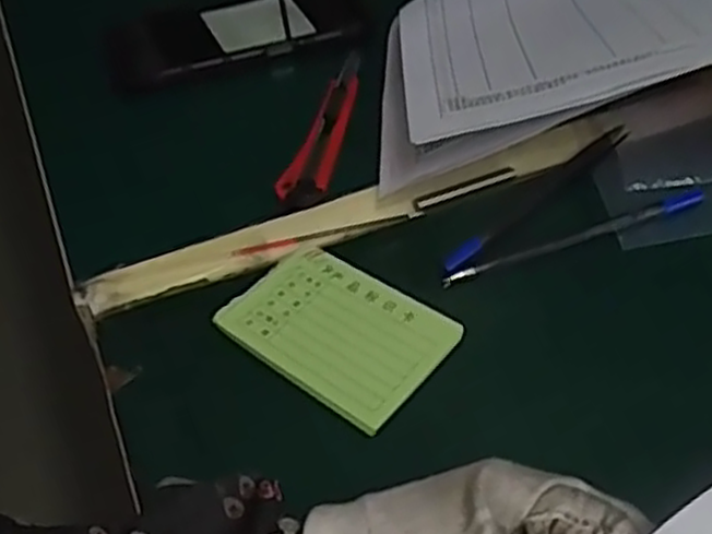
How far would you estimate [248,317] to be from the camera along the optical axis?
39.8 cm

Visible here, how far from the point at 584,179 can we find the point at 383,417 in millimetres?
183

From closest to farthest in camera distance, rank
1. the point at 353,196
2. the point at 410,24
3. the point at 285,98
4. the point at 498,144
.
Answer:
the point at 498,144 → the point at 353,196 → the point at 410,24 → the point at 285,98

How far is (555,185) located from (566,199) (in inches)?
0.50

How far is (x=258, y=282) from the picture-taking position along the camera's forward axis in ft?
1.351

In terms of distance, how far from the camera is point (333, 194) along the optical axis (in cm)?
45.9

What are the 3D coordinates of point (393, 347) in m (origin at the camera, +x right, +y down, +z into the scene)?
(0.017, 0.037, 0.380)

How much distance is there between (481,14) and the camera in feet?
1.739

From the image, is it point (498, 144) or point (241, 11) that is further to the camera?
point (241, 11)

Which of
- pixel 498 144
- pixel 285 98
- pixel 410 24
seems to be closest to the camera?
pixel 498 144

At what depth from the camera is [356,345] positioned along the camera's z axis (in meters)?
0.384

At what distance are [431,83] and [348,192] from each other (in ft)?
0.239

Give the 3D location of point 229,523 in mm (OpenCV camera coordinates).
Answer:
(-41, 84, 272)

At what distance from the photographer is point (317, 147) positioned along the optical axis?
1.590ft

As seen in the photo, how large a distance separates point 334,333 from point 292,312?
0.082ft

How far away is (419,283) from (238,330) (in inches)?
3.56

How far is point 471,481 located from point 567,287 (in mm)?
172

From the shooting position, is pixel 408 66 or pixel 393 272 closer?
pixel 393 272

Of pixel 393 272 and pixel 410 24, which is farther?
pixel 410 24

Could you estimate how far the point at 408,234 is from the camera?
43.8cm

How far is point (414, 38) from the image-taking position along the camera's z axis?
51.0 cm

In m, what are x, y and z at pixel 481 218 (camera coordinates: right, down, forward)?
(0.064, -0.025, 0.435)

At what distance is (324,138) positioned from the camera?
491 millimetres
